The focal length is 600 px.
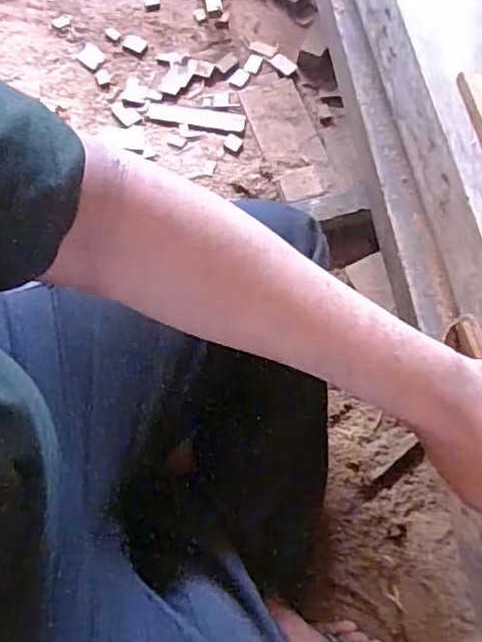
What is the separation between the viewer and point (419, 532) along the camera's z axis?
0.77 meters

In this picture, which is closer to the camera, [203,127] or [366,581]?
[366,581]

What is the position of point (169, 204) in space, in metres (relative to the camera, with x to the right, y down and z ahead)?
(-0.040, -0.065, 0.326)

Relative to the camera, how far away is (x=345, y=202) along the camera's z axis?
86.1 centimetres

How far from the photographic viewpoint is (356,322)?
0.36m

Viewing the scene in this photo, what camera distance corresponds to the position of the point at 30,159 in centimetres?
27.5

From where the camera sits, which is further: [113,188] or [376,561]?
[376,561]

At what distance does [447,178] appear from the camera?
1.752 ft

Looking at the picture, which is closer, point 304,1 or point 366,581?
point 366,581

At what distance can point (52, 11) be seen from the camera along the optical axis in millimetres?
1026

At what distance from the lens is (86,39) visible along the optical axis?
995 millimetres

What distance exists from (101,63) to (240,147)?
0.981 ft

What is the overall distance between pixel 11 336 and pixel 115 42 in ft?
2.21

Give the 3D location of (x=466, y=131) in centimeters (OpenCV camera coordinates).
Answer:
(20.4, -17.4, 55.1)

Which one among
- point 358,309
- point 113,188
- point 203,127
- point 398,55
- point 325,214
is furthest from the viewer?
point 203,127

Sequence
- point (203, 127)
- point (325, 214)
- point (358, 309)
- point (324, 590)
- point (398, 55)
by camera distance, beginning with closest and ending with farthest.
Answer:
point (358, 309), point (398, 55), point (324, 590), point (325, 214), point (203, 127)

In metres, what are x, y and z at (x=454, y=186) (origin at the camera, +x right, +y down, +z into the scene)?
(0.184, -0.119, 0.528)

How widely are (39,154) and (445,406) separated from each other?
27.1 cm

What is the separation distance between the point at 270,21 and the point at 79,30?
1.100 ft

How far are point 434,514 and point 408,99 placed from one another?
49.5cm

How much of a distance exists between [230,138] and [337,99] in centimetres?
18.5

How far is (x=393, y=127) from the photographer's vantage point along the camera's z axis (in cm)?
60.6

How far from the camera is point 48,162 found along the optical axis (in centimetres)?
28.3
